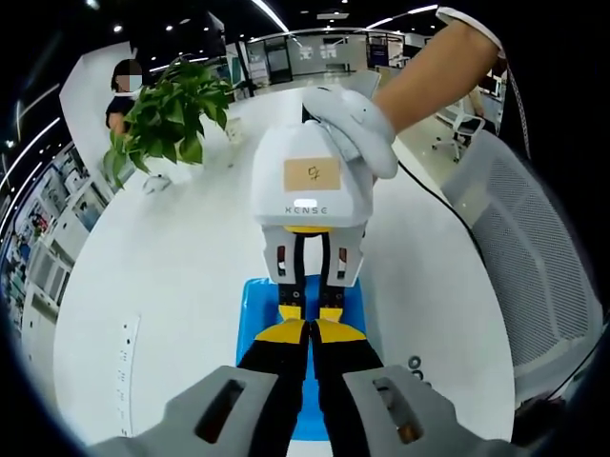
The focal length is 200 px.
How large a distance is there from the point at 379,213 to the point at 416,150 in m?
2.071

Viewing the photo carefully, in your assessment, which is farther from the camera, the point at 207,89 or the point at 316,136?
the point at 207,89

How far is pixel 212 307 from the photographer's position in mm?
244

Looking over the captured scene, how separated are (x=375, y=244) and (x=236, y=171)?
380mm

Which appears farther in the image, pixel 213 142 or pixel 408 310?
pixel 213 142

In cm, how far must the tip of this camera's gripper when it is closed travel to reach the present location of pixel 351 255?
6.7

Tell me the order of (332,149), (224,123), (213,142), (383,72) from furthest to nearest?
(383,72), (213,142), (224,123), (332,149)

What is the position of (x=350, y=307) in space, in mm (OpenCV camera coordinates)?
(40, 77, 187)

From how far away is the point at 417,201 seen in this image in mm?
330

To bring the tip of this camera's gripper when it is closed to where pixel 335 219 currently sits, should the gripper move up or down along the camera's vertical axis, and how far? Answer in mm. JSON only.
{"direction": "up", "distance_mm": 63}

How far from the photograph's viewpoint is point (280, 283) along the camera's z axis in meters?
0.171

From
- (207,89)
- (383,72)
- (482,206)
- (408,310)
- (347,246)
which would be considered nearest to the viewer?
(347,246)

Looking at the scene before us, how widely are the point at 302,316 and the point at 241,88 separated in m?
1.737

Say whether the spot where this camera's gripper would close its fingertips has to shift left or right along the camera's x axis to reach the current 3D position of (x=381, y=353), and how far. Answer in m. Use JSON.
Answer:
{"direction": "right", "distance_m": 0.077}

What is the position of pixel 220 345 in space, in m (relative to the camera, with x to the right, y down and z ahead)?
(-0.113, 0.146, 0.207)

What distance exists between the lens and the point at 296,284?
0.169 metres

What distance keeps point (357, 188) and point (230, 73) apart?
1666mm

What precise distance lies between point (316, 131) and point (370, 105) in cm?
3.0

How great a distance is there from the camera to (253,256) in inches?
11.62

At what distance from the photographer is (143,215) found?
426 millimetres

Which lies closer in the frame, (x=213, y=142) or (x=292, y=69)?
(x=213, y=142)

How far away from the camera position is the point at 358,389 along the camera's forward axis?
0.046 metres

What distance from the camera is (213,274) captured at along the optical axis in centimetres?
28.1

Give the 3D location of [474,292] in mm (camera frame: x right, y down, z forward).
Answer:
(231, 88, 202)

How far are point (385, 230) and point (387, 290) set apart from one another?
0.328 ft

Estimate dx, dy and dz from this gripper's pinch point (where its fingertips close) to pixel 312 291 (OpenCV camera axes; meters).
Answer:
(-0.001, 0.011, 0.102)

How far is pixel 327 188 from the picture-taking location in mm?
89
